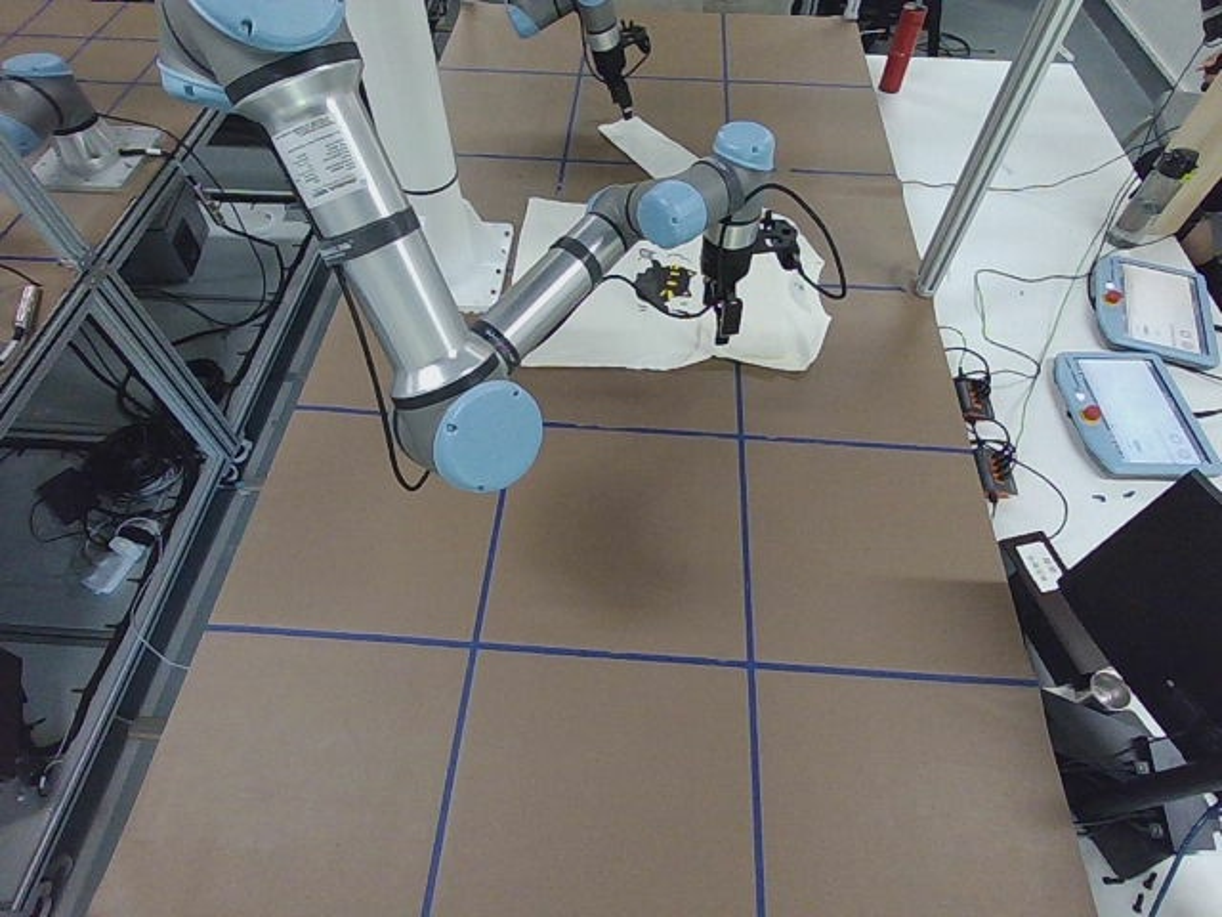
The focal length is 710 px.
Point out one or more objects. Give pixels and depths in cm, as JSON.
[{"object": "orange black connector box", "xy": [976, 400], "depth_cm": 137.7}, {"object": "clear water bottle", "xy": [1154, 191], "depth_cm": 162.8}, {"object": "white power strip", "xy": [109, 575], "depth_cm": 184.3}, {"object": "red cylinder bottle", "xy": [909, 27], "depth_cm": 194.4}, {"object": "aluminium frame post", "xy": [1049, 31], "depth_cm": 101.9}]
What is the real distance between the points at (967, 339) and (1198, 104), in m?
0.744
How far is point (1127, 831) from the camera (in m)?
0.964
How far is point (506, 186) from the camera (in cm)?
164.6
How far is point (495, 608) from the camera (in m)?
1.055
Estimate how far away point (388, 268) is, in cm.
64.0
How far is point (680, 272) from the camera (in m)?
1.468
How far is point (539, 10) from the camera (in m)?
1.606
